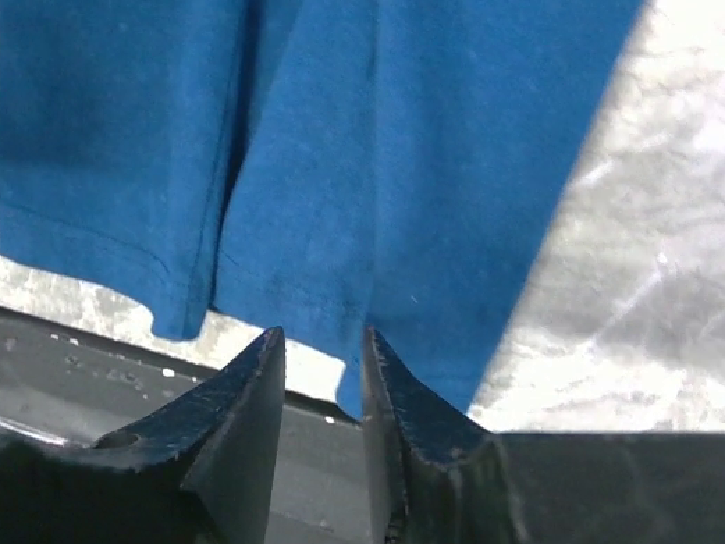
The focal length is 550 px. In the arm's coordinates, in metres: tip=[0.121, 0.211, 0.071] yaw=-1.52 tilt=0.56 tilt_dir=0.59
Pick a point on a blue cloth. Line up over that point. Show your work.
Blue cloth: at (319, 139)
Going straight down, the gripper lands at: (369, 277)
Offset right in the picture ≈ -0.020 m
Offset up in the picture ≈ 0.046 m
Picture right, in the arm's axes = (cos(yaw), sin(yaw)) = (cos(-1.52), sin(-1.52)) = (0.051, -0.999)
Picture up, in the arm's axes = (-sin(yaw), cos(yaw)) = (0.999, 0.051)
Move = offset right × picture right + offset up × picture up = -0.020 × (0.051, -0.999) + 0.046 × (0.999, 0.051) = (0.045, 0.022) m
Goal = tip + move = (0.121, 0.211) + (0.045, 0.022) = (0.166, 0.233) m
Distance to move = √(0.045² + 0.022²) = 0.050 m
Lined up before moving (within 0.02 m)? 0.050 ≥ 0.02, so no
